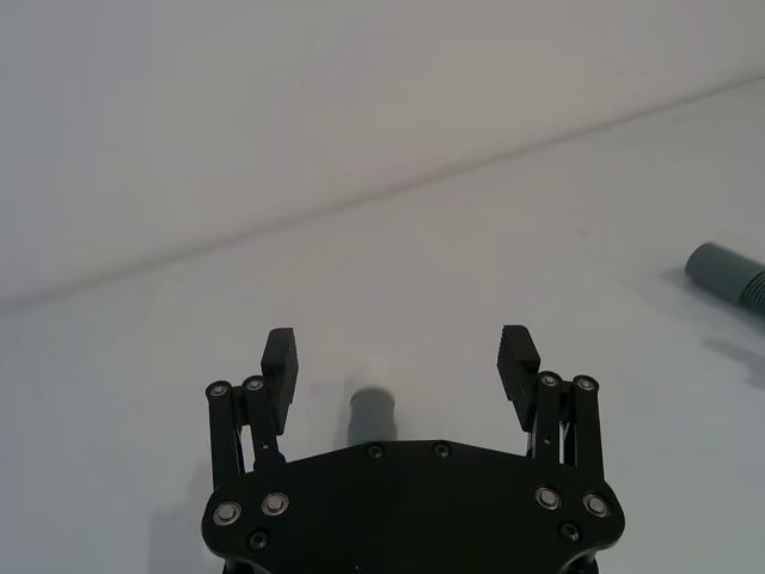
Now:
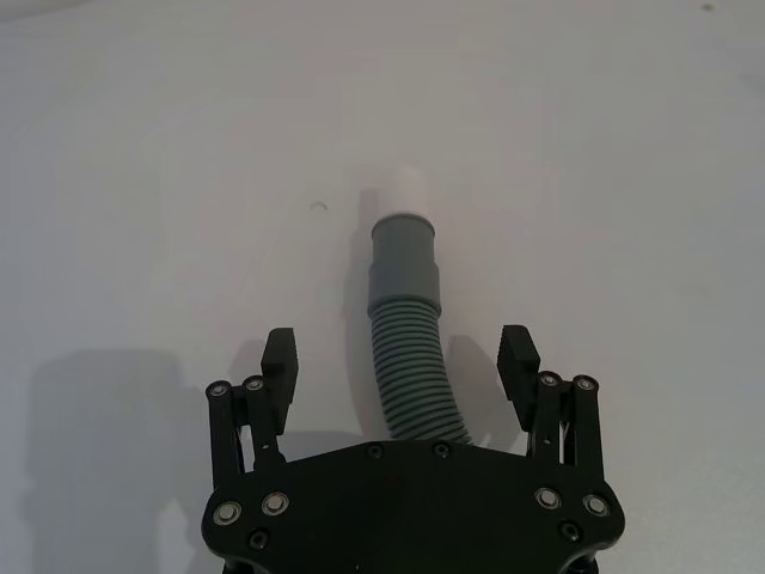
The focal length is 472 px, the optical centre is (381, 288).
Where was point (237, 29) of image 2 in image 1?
[265, 271]
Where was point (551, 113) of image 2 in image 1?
[478, 310]
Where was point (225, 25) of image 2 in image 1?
[257, 269]
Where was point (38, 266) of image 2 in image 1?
[117, 441]
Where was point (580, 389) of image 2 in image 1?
on the gripper
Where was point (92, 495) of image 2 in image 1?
out of view
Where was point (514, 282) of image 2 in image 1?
[455, 429]
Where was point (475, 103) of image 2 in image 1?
[425, 308]
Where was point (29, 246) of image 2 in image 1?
[111, 428]
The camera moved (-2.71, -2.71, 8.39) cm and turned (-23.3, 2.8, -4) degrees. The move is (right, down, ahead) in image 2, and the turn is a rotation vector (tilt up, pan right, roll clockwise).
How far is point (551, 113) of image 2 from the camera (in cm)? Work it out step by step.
Match in image 1: (478, 310)
Lens distortion: small
Corrected for the turn = (478, 310) rotated by (23.3, -2.8, 4) degrees = (464, 118)
Parallax in x = 464 - 551 = -87 px
Pixels from centre = 464 - 381 = 83 px
Depth = (focal length * move right - pixels from centre * move ahead) / parallax = (472 * (-2.71) - 83 * 8.39) / (-87) = (-1279.12 - 696.37) / (-87) = -1975.49 / (-87) = 22.7 cm
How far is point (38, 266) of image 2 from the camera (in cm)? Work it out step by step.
Match in image 1: (117, 441)
Lens distortion: small
Corrected for the turn = (117, 441) rotated by (23.3, -2.8, 4) degrees = (93, 226)
Parallax in x = 93 - 38 = 55 px
Pixels from centre = 93 - 381 = -288 px
Depth = (focal length * move right - pixels from centre * move ahead) / parallax = (472 * (-2.71) - (-288) * 8.39) / 55 = (-1279.12 - (-2416.32)) / 55 = 1137.2 / 55 = 20.7 cm
